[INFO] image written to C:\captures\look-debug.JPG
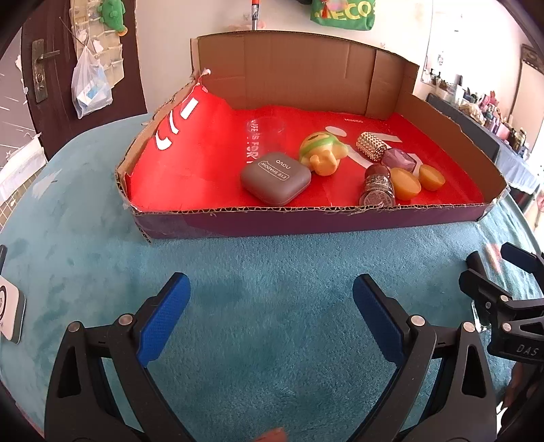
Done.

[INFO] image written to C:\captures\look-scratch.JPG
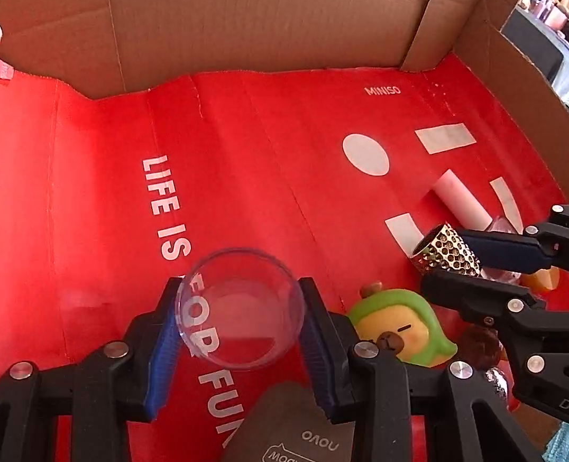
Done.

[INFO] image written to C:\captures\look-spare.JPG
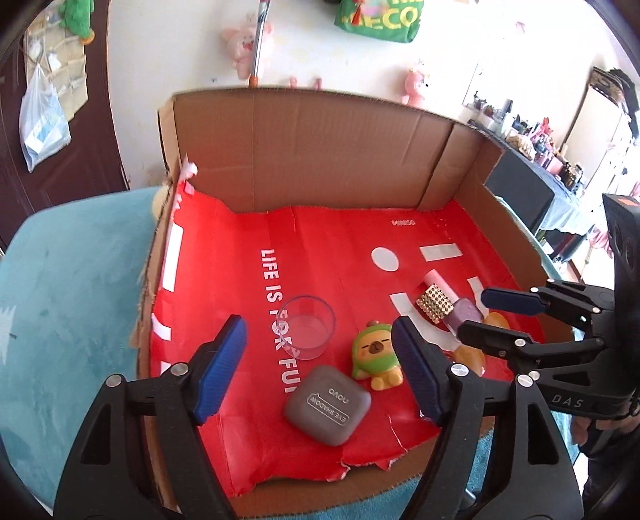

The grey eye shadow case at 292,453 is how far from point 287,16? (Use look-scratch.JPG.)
It's about 21.4 cm.
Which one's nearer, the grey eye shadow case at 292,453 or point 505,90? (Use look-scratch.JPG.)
The grey eye shadow case at 292,453 sits closer.
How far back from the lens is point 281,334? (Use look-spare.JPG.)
The camera is 18.2 cm from point 281,334.
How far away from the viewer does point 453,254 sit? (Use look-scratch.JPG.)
It's roughly 14.1 cm from the lens.
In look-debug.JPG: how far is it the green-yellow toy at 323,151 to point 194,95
Straight line: 19.8 cm.
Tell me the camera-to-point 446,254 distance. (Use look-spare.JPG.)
It's 27.7 cm away.
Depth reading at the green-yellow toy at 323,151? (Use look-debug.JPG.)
Looks like 16.6 cm.
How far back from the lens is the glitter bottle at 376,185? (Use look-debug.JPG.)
Approximately 15.2 cm.
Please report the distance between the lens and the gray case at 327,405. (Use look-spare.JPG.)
13.5 cm, roughly.
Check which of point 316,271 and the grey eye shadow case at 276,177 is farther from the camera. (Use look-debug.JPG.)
The grey eye shadow case at 276,177 is further.
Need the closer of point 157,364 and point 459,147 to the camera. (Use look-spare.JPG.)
Point 157,364, it seems.
